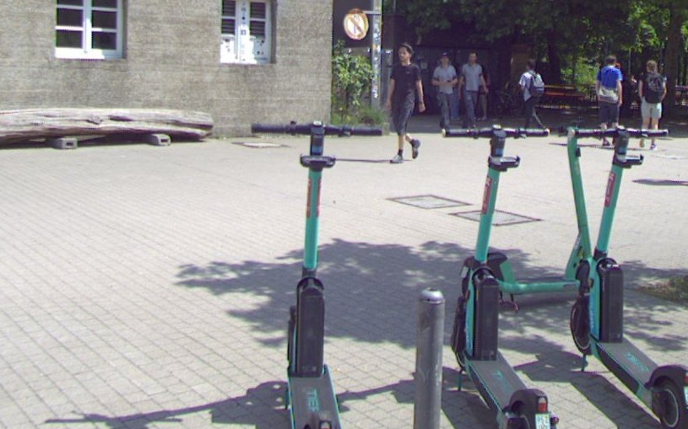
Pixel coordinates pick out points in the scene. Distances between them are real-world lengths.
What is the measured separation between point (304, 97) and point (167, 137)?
10.8ft

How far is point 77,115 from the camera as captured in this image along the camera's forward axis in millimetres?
12921

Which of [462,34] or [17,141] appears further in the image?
[462,34]

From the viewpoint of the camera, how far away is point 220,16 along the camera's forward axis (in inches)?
590

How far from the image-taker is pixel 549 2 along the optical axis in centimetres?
2292

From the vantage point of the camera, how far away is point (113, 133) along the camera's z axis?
534 inches

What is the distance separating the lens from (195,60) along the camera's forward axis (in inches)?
575

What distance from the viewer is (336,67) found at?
1731cm

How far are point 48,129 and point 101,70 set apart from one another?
58.5 inches

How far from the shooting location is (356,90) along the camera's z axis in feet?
56.2

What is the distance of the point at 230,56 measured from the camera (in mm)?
15237

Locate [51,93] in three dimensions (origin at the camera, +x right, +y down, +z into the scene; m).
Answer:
(-4.61, -1.84, 13.20)

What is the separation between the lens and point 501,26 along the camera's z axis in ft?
80.6

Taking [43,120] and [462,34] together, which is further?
[462,34]

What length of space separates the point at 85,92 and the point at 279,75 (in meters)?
3.75

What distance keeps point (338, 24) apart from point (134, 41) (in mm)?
5931

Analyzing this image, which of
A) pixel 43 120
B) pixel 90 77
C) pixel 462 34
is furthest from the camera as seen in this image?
pixel 462 34

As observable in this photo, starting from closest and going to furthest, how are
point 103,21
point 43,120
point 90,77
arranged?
1. point 43,120
2. point 90,77
3. point 103,21

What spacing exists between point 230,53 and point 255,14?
950 millimetres

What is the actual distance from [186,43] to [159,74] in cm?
72

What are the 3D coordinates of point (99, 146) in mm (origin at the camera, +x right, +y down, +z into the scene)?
(-3783, -1032, 13029)

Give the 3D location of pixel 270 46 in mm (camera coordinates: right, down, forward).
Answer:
(-1408, -3077, 15719)
